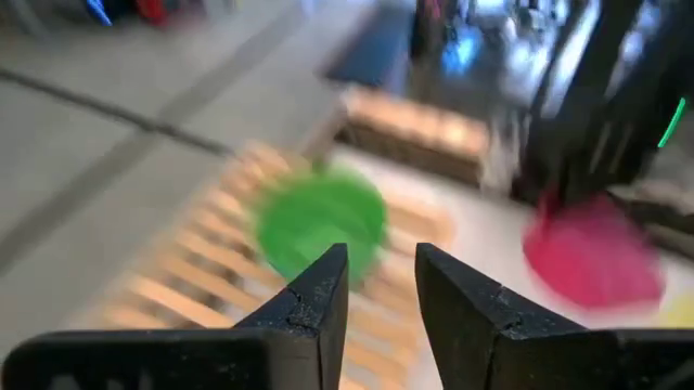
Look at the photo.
Q1. Along the viewing direction, how far away is the spot at pixel (110, 217)?
A: 9.1 feet
B: 2.9 feet
C: 16.1 feet
D: 5.2 feet
A1. D

Q2. Determine whether the spot at pixel (103, 135) or the spot at pixel (235, 25) is closer to the camera.
A: the spot at pixel (103, 135)
B: the spot at pixel (235, 25)
A2. A

Q3. what depth is the spot at pixel (255, 68) at
A: 8.0 feet
B: 4.1 feet
C: 15.6 feet
A3. A

Q4. Depth reading at the spot at pixel (399, 265)?
A: 0.5 feet
B: 1.1 feet
A4. B

Q5. If I'm looking through this camera, how far away is the spot at pixel (131, 211)?
A: 5.3 feet
B: 2.0 feet
C: 3.3 feet
D: 1.3 feet
A5. A

Q6. Please report the distance between the lens and the spot at pixel (98, 139).
A: 4.0 feet
B: 6.3 feet
C: 9.6 feet
D: 14.9 feet
A6. B

Q7. I need the actual distance from the spot at pixel (98, 139) to the spot at pixel (131, 211), not the on-screen one.
A: 5.9 feet
B: 2.0 feet
C: 3.5 feet
A7. B

